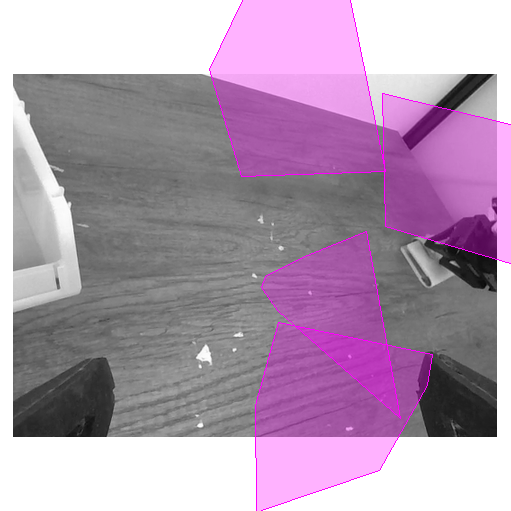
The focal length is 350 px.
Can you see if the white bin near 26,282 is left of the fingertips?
Yep.

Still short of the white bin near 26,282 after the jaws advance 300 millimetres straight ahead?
Nope.

